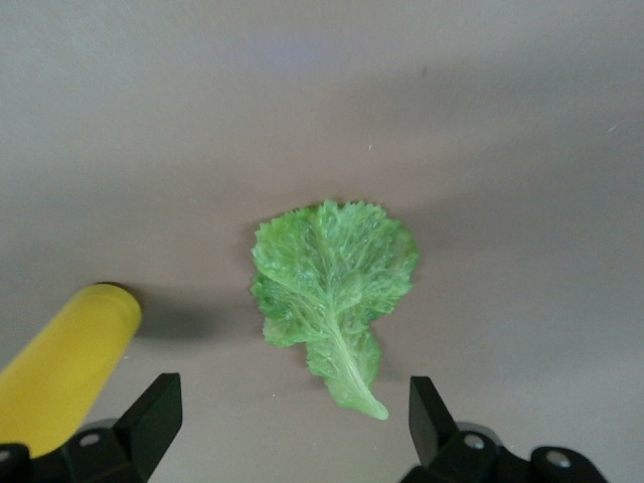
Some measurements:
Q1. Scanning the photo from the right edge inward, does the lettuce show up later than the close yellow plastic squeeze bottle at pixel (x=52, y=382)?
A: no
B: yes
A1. A

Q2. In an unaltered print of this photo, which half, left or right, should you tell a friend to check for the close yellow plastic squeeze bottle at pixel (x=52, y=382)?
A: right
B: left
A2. B

